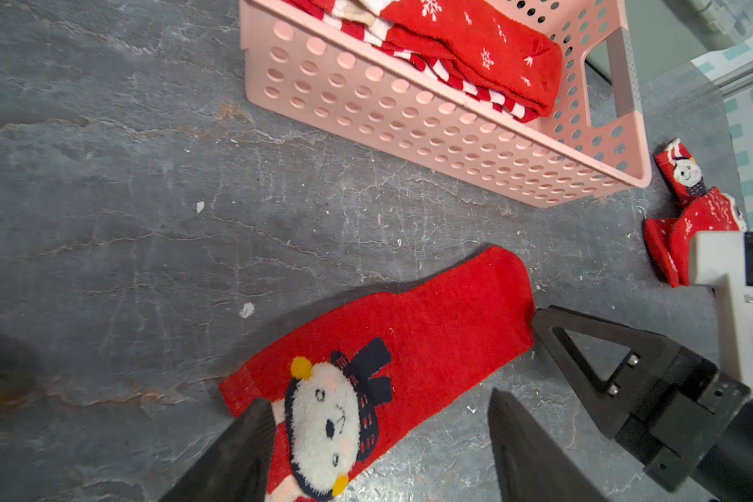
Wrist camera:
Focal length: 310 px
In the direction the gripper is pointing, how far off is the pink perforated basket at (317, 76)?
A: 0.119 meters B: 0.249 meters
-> A
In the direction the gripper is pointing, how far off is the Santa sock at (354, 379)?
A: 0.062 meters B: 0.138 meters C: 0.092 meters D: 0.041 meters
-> A
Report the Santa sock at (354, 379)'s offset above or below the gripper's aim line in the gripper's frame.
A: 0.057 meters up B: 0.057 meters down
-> B
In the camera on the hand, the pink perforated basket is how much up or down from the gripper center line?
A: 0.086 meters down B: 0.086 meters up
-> B
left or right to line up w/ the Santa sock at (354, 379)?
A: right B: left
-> B
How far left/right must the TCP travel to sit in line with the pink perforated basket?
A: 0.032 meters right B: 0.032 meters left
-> B
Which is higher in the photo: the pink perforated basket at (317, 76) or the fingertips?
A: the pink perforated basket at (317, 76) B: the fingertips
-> A
